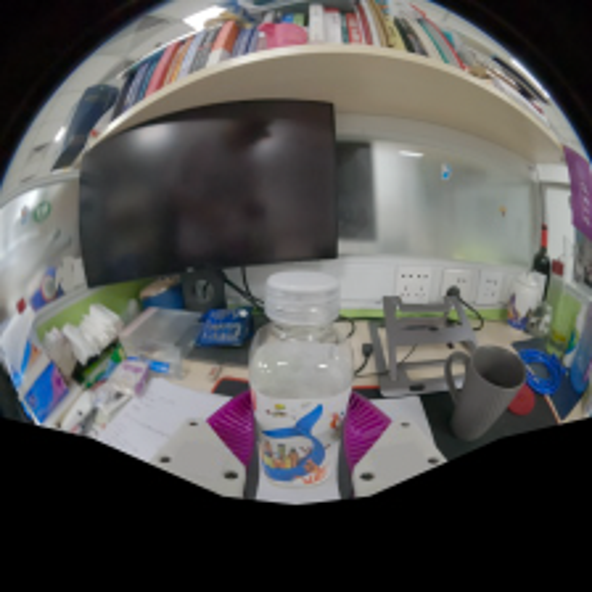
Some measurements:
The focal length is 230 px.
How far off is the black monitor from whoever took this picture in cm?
Approx. 35.5 cm

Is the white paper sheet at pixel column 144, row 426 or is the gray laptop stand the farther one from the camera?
The gray laptop stand

